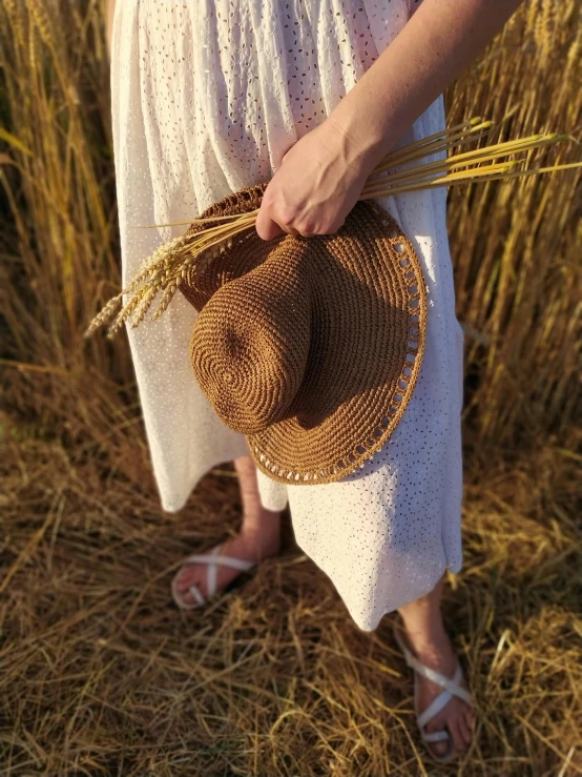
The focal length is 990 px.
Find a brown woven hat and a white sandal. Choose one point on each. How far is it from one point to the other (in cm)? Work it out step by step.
Brown woven hat: at (309, 339), depth ≈ 100.7 cm
White sandal: at (437, 701), depth ≈ 143.6 cm
Offset in the image plane ≈ 53.9 cm
Depth offset = 143.6 - 100.7 = 42.9 cm
Distance = √(offset in the image plane² + depth offset²) = √(53.9² + 42.9²) = 68.9 cm
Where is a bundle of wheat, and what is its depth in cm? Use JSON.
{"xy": [375, 185], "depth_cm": 99.6}
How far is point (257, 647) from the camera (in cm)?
158.6
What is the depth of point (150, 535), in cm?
175.7
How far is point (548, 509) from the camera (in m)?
1.782
